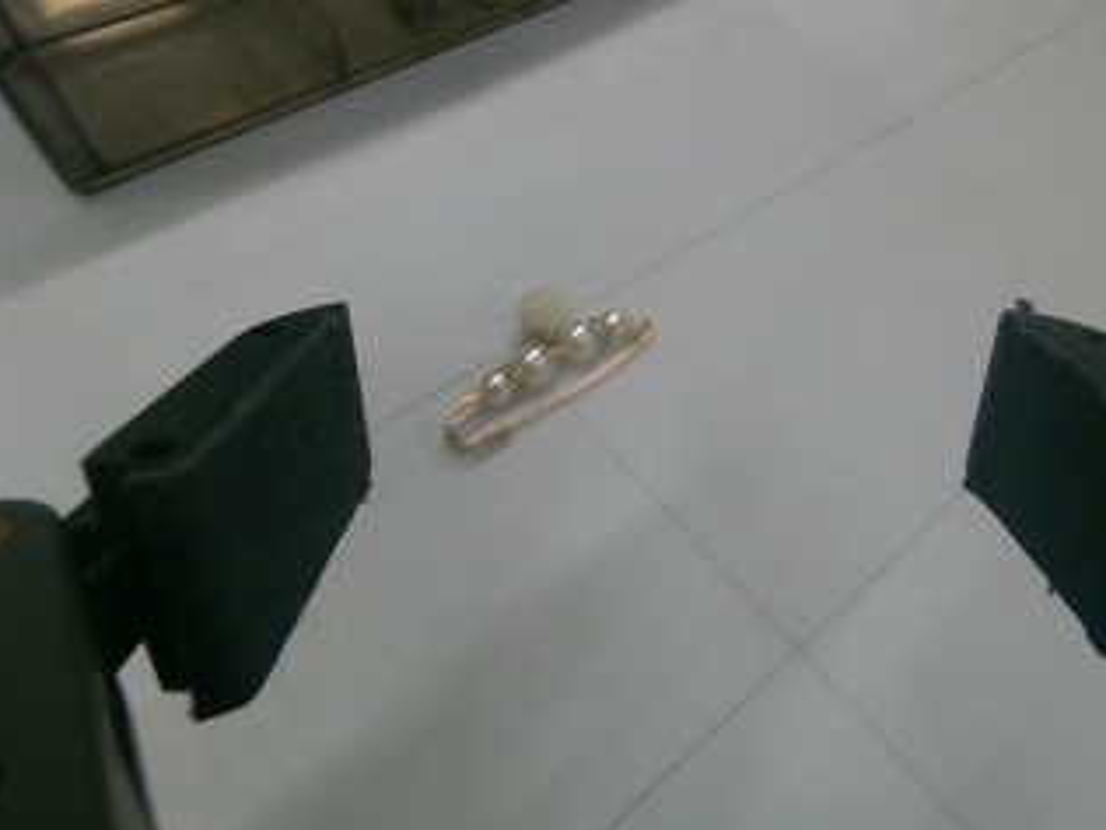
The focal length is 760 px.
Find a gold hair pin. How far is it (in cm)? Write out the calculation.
Location: (575, 355)
Edges: (448, 410), (606, 313)
Apparent size = sqrt((606 - 448)^2 + (410 - 313)^2) = 185 px
Actual size: about 4.5 cm
Distance = focal length * actual size / apparent size = 760 * 4.5 / 185 = 18.5 cm
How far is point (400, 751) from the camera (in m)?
0.133
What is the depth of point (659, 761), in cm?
13.6
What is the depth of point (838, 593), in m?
0.157
